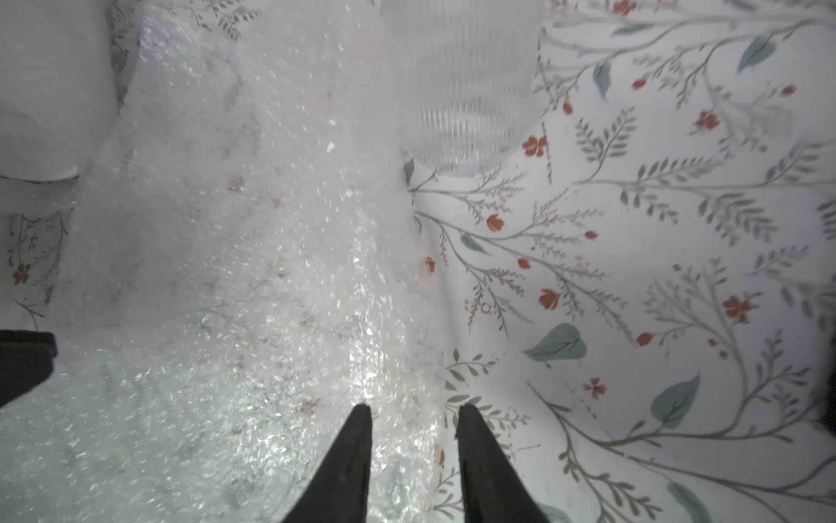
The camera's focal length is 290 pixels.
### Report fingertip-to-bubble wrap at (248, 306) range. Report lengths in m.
Measured from the fingertips, the bubble wrap is 0.170 meters away.

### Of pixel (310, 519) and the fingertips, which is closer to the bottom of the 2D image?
Pixel (310, 519) is nearer the bottom of the 2D image than the fingertips.

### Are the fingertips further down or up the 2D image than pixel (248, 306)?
In the 2D image, the fingertips appear further down.

